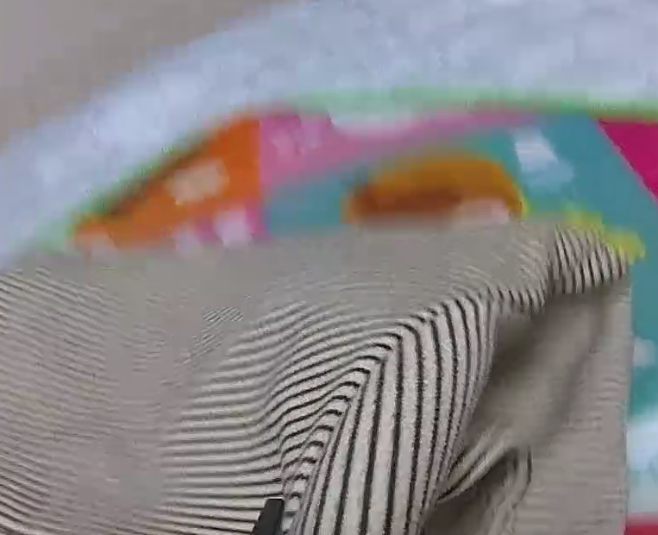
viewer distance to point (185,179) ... 41 centimeters
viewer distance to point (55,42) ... 135 centimeters
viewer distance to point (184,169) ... 42 centimeters
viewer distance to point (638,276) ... 25 centimeters
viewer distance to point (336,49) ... 52 centimeters
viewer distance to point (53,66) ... 129 centimeters
